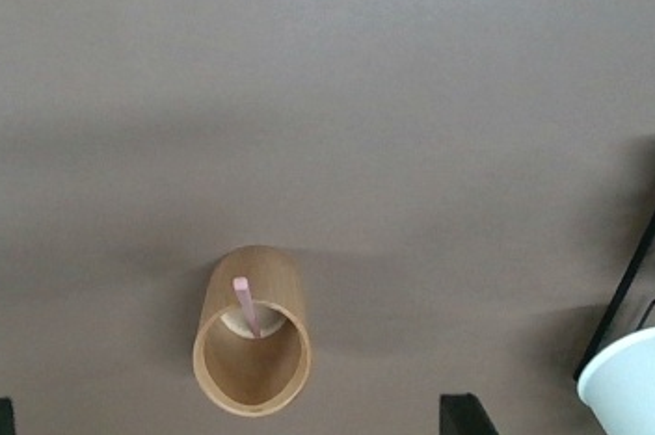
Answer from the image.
**What's the camera depth reading for the brown cup (metres)? Leave out the unit.**
0.552

**I need to know whether the chopstick is less than 0.6 m from the hand's fingertips.**
yes

